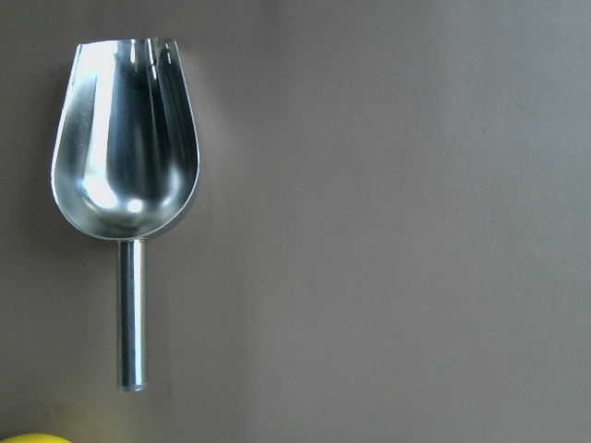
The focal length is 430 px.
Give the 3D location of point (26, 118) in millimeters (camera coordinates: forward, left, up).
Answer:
(313, 199, 75)

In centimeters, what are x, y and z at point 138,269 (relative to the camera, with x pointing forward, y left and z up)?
(28.7, 10.6, -3.3)

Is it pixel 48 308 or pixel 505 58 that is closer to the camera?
pixel 505 58

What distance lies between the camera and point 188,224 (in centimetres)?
31.4

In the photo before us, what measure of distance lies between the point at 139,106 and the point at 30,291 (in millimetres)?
163

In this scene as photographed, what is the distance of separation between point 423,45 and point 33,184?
301 millimetres

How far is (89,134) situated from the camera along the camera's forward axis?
11.40 inches

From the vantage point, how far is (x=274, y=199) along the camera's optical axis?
0.311m

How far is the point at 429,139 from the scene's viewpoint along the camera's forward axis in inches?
12.01

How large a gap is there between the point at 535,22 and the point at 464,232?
6.08 inches

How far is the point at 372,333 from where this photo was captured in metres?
0.315

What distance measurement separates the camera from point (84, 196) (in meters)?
0.284

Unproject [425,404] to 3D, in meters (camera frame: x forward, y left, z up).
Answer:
(0.317, -0.095, -0.137)

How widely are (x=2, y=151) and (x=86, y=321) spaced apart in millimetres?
141

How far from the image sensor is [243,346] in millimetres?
318

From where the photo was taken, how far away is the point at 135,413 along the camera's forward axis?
32.4 centimetres

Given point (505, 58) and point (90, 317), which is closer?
point (505, 58)

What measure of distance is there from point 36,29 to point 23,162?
98mm

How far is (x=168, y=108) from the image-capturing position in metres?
0.295

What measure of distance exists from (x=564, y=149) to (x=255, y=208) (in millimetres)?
224
